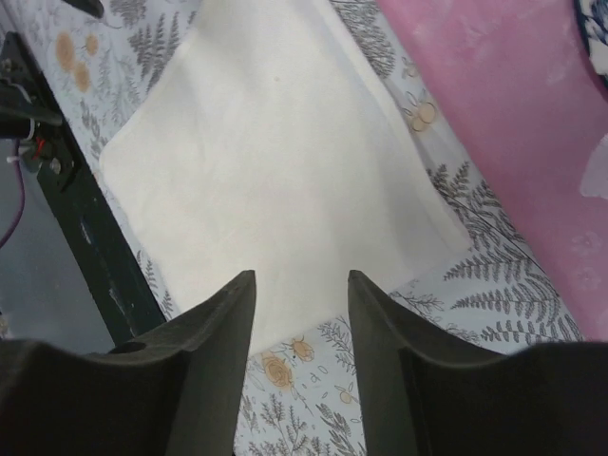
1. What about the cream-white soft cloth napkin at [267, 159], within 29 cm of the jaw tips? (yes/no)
Yes.
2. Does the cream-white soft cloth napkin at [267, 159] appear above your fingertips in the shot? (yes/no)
Yes.
